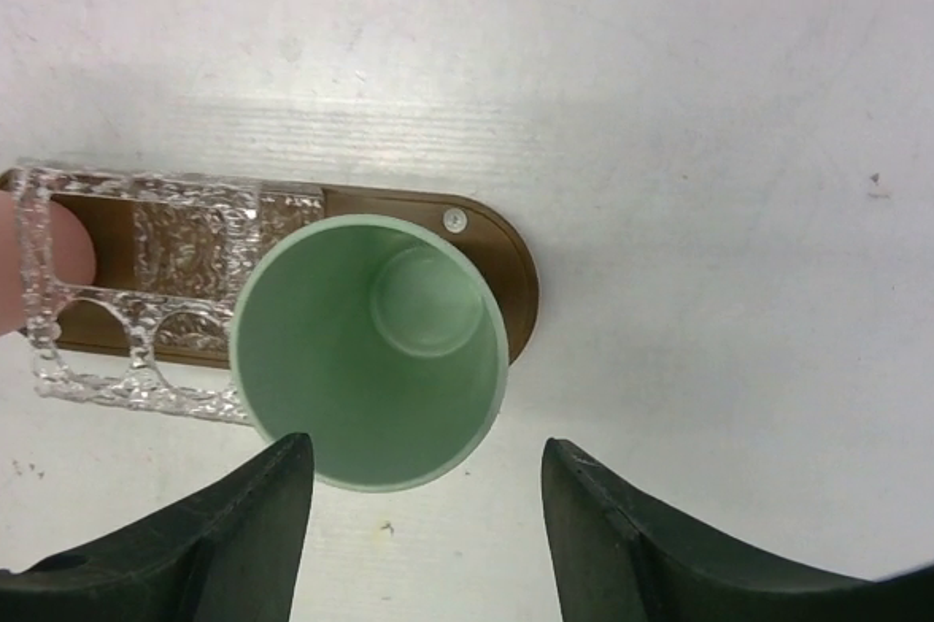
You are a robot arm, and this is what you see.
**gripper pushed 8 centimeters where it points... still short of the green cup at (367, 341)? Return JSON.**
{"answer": true}

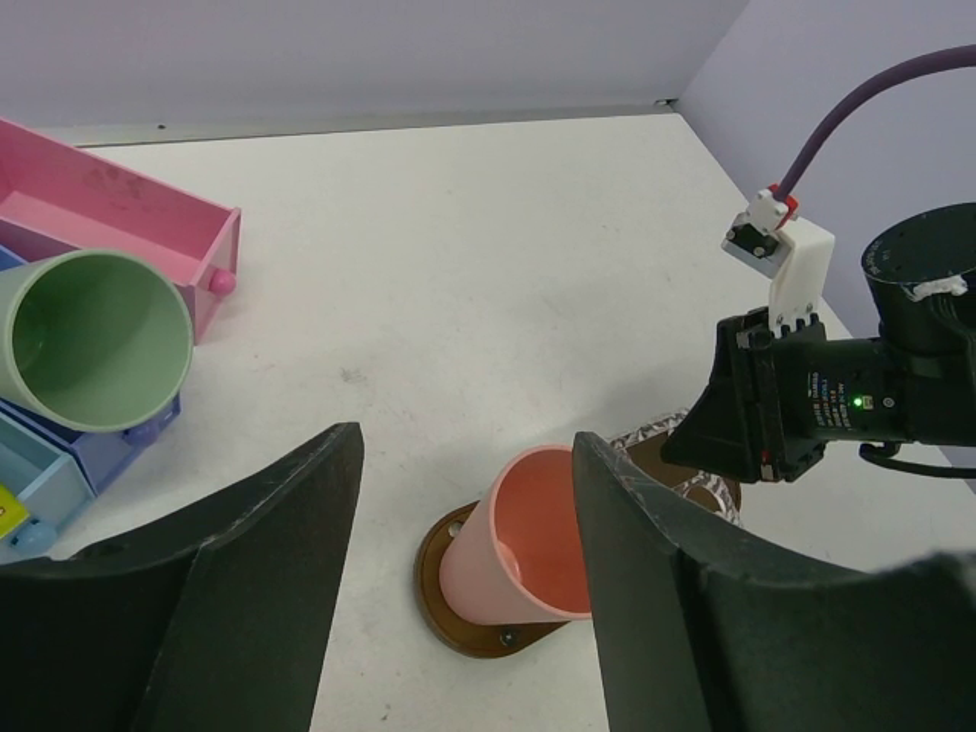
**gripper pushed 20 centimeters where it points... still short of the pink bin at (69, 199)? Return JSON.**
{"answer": true}

